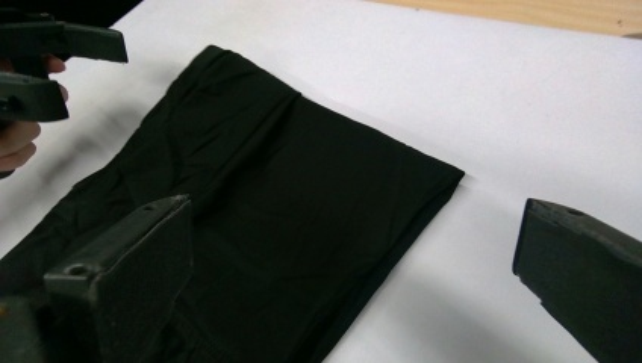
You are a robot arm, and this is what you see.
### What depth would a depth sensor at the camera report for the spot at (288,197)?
18.8 cm

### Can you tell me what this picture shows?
A piece of black fabric lies on a white surface between dark gripper jaws, with another gripper and part of someone's hand at the left edge.

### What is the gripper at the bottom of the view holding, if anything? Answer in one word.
Nothing

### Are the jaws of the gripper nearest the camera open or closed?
Wide open

